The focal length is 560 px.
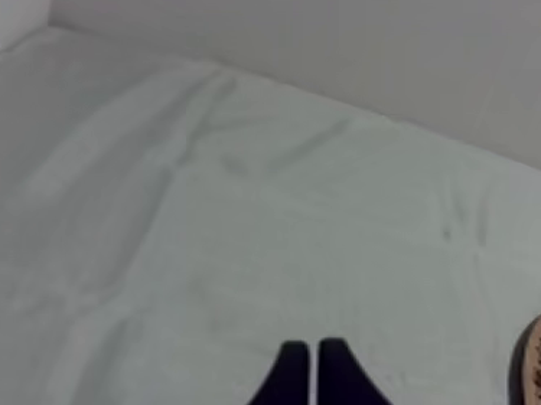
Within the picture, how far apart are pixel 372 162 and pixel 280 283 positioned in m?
0.220

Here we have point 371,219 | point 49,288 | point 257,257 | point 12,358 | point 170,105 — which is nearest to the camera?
point 12,358

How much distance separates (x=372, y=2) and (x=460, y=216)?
0.267 metres

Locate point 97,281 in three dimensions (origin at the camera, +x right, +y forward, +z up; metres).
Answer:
(-0.118, 0.364, -0.053)

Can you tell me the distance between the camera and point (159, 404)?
0.977 ft

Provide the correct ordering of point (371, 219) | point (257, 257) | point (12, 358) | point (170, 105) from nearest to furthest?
point (12, 358)
point (257, 257)
point (371, 219)
point (170, 105)

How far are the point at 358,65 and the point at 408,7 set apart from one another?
94 millimetres

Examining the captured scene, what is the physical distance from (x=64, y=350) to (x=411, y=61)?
50.0 cm

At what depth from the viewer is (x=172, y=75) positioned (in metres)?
0.623

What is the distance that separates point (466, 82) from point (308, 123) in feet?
0.666

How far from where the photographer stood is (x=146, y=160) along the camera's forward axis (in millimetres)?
484

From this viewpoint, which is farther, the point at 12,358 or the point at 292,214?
the point at 292,214

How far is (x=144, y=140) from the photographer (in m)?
0.508

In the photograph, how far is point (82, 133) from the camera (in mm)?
496

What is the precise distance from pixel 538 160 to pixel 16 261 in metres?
0.603

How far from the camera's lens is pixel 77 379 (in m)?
0.299

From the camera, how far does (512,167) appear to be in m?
0.639

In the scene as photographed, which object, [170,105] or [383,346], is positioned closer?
[383,346]

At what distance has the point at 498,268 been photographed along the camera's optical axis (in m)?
0.466

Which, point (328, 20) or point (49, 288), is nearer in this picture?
point (49, 288)

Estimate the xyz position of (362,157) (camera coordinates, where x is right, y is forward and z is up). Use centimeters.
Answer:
(9.4, 56.8, 4.6)

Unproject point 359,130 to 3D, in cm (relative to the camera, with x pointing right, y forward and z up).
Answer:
(9.9, 61.5, 8.1)

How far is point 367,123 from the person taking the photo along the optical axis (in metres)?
0.638
